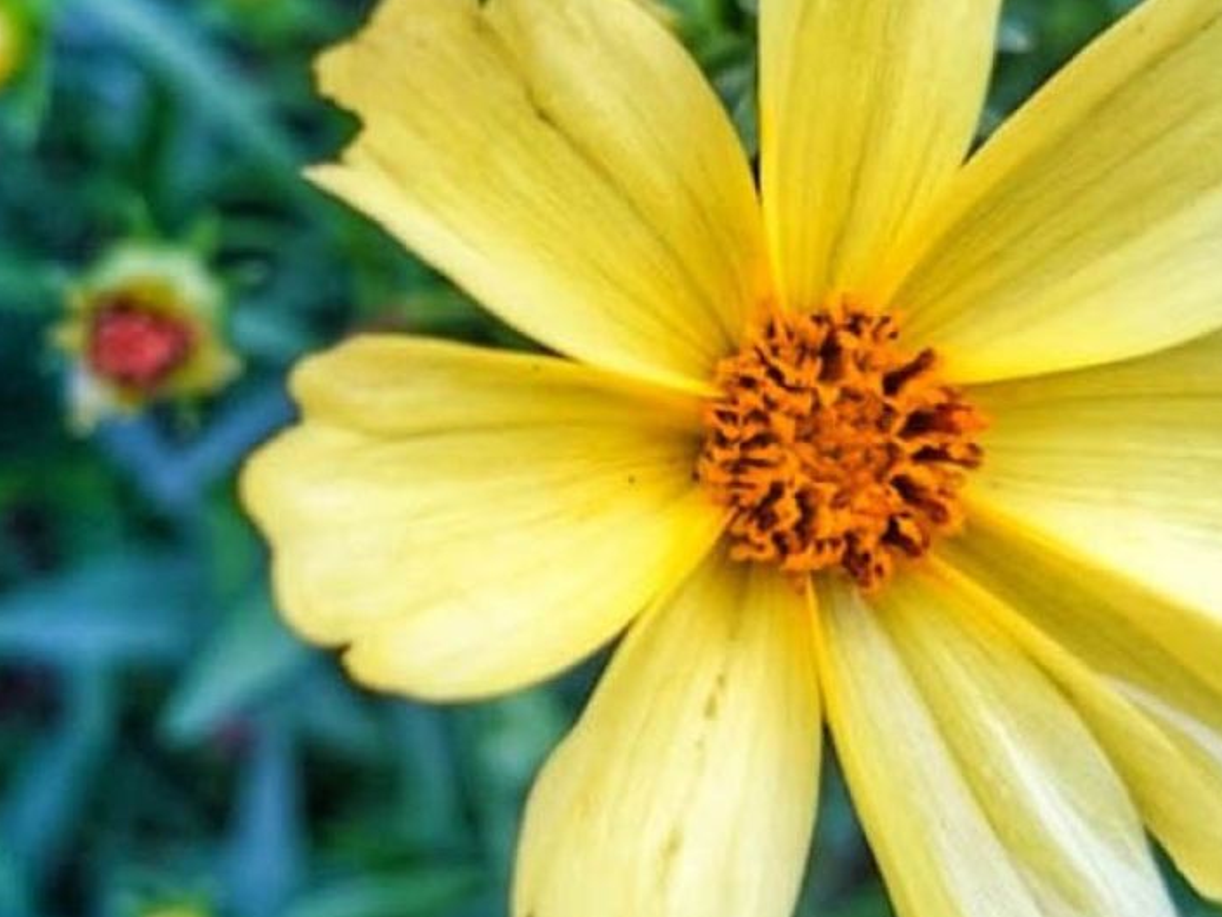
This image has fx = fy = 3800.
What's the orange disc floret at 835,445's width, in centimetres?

I'd estimate 1.2 cm.

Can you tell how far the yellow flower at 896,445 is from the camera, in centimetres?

16.0 cm from the camera.

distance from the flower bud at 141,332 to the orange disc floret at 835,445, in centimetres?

My estimate is 4.1 cm.

